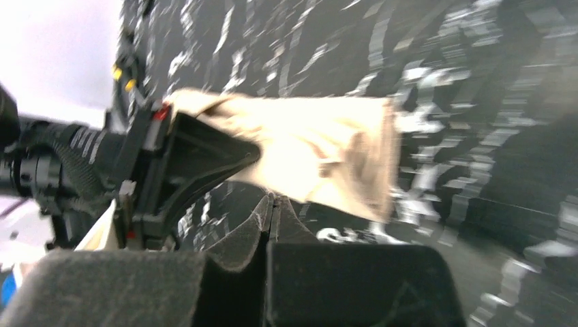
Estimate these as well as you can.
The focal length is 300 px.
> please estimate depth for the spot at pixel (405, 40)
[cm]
~17.8 cm.
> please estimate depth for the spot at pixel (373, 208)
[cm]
~19.7 cm.
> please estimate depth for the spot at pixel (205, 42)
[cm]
~33.9 cm.
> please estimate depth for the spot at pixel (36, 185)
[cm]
~18.4 cm.
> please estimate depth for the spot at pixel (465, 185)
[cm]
~16.3 cm.
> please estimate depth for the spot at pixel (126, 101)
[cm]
~55.9 cm.
